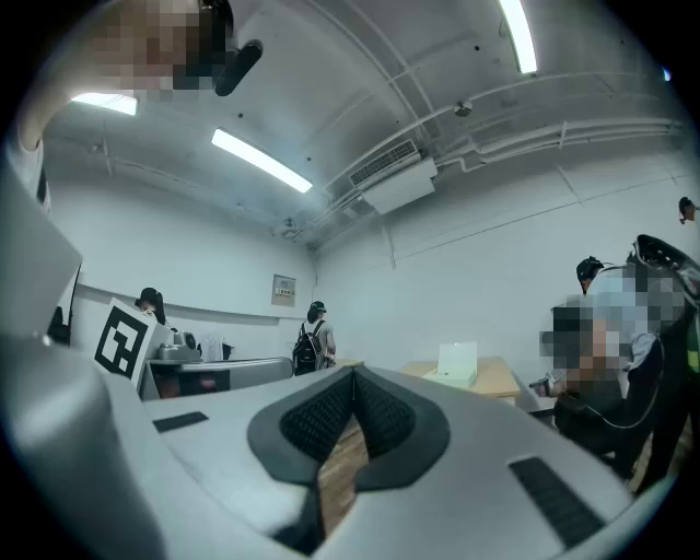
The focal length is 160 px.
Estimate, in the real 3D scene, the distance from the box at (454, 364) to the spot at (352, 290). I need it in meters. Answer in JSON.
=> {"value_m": 1.9}
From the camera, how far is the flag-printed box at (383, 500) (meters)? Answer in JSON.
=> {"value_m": null}
